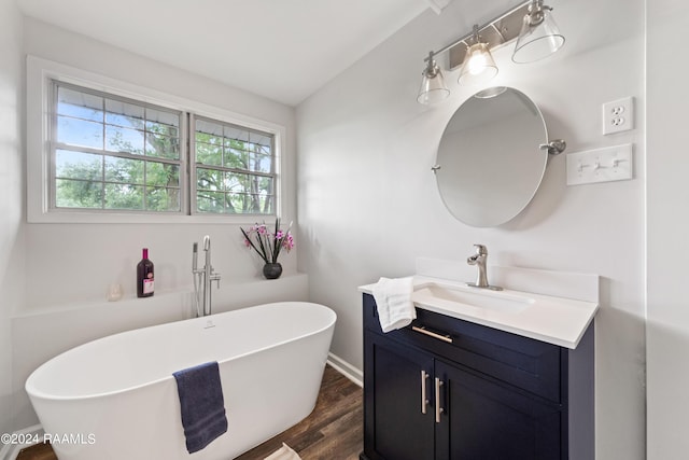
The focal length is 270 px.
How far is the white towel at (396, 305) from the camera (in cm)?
120.5
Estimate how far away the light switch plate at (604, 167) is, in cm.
106.2
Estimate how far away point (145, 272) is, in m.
1.975
